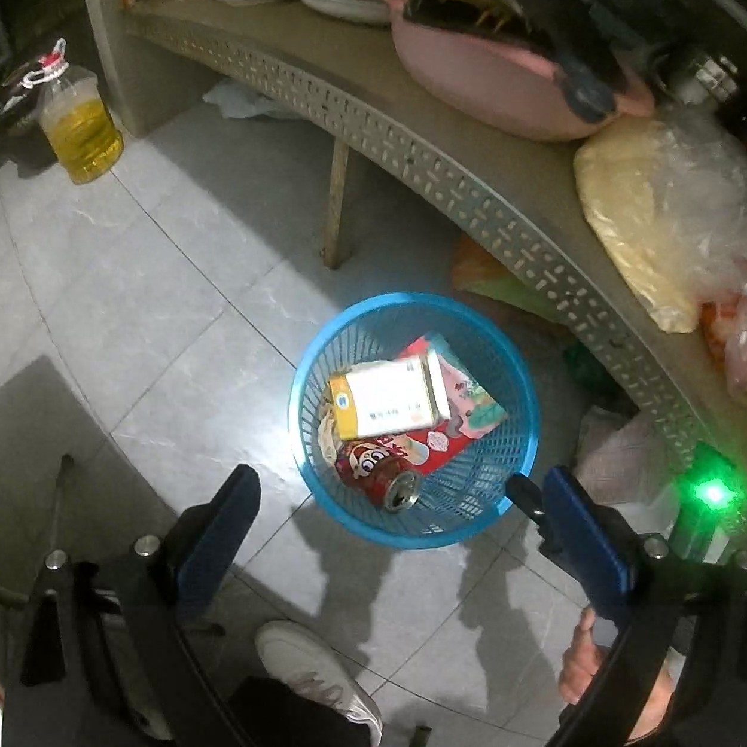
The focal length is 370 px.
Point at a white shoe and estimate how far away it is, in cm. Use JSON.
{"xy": [295, 656], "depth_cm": 38.9}
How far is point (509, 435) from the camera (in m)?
0.40
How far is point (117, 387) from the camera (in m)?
0.47
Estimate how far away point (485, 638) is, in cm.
49.6
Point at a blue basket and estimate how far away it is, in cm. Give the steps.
Location: (461, 497)
Edges: (414, 293), (414, 548)
Span in pixels = 548 - 293 = 255 px
Actual span ~ 25.7 cm
Distance from the camera = focal length * actual span / span in pixels = 370 * 25.7 / 255 = 37.3 cm
